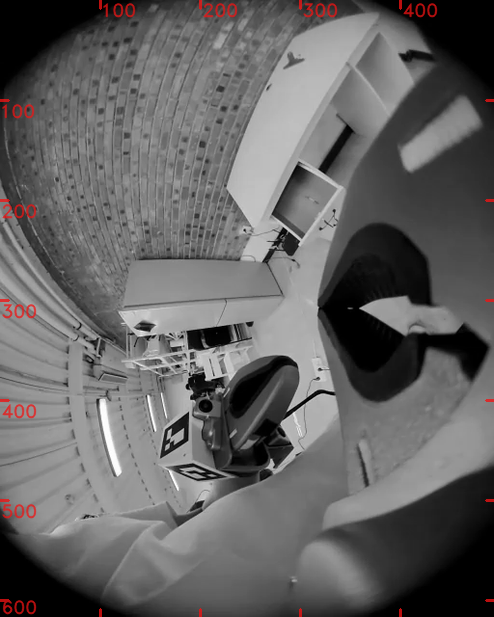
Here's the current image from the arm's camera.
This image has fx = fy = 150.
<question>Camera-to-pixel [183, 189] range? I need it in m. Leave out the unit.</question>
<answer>0.83</answer>
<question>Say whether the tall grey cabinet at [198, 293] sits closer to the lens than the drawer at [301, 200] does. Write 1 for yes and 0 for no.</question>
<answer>0</answer>
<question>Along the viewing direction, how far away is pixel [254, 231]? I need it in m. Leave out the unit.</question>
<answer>1.36</answer>
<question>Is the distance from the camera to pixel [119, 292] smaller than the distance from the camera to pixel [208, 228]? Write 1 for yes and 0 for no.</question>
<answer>0</answer>
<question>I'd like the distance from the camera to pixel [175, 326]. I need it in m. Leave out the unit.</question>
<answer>1.34</answer>
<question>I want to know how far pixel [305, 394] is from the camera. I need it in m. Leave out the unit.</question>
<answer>1.38</answer>
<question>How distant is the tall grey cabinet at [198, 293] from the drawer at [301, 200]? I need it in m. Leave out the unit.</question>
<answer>1.01</answer>
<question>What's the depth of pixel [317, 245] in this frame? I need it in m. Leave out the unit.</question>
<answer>1.14</answer>
